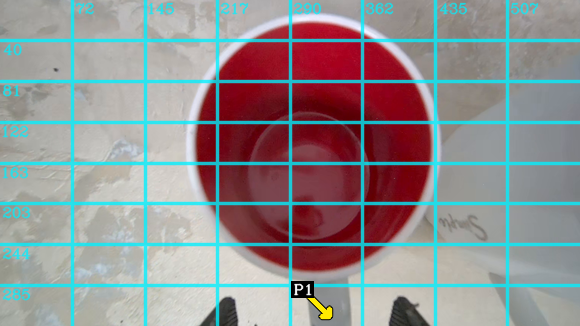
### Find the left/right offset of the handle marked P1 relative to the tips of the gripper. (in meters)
0.006 to the right

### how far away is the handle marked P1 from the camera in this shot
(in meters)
0.089

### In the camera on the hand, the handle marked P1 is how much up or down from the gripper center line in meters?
0.005 up

